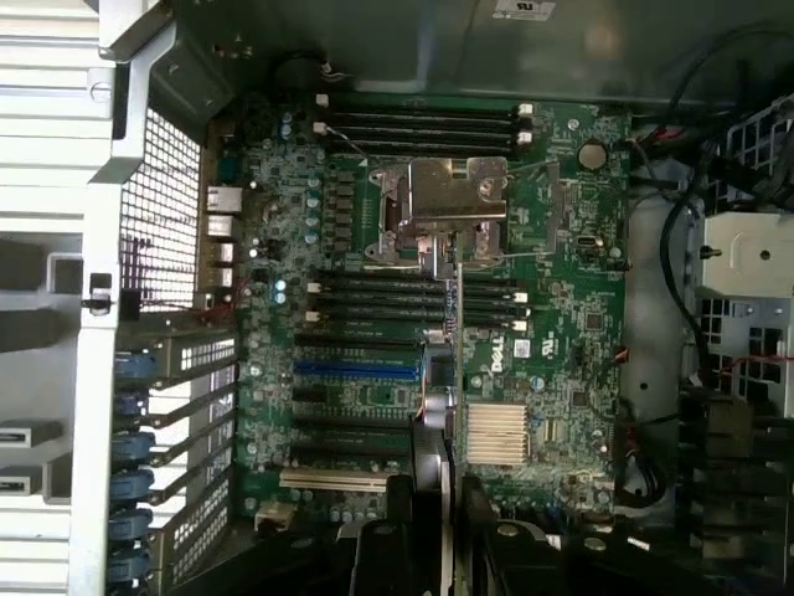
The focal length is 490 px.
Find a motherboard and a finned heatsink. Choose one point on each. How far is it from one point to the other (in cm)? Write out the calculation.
Motherboard: at (560, 248), depth ≈ 36.2 cm
Finned heatsink: at (496, 435), depth ≈ 35.9 cm
Gap across the image ≈ 14.6 cm
Depth gap = 36.2 − 35.9 = 0.3 cm
Total distance = √(gap across the image² + depth gap²) = √(14.6² + 0.3²) = 14.6 cm
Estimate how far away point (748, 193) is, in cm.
31.3
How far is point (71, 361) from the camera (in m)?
0.384
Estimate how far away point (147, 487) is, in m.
0.239
